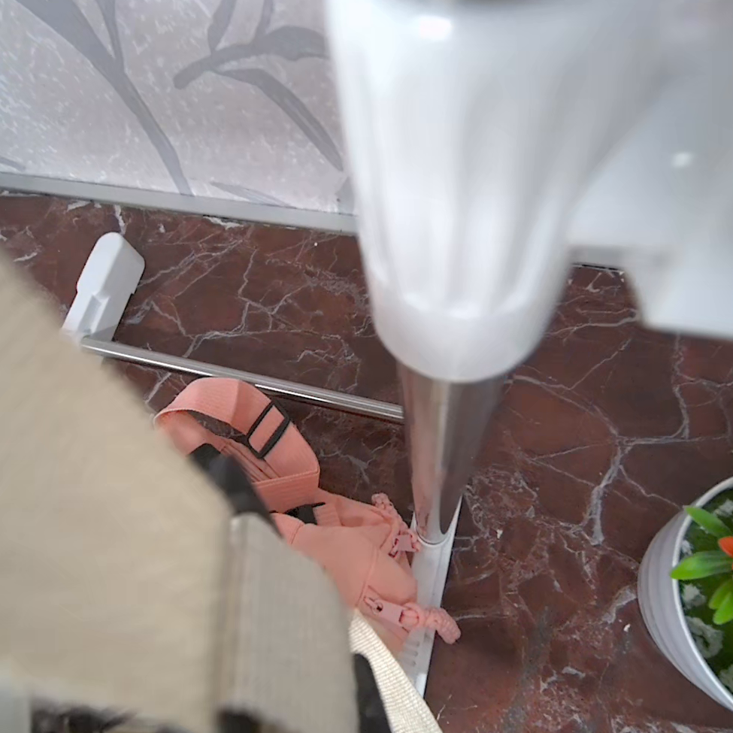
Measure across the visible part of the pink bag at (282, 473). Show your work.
Actual size ≈ 28.8 cm
Edges: (188, 384), (457, 638)
Apparent size = sqrt((457 - 188)^2 + (638 - 384)^2) = 370 px
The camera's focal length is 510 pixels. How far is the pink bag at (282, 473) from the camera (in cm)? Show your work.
Distance = focal length * actual size / apparent size = 510 * 28.8 / 370 = 39.7 cm
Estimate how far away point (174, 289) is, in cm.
54.9
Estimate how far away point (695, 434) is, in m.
0.401
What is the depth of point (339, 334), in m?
0.492
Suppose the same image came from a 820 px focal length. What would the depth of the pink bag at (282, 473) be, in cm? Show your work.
Distance = focal length * actual size / apparent size = 820 * 28.8 / 370 = 63.8 cm
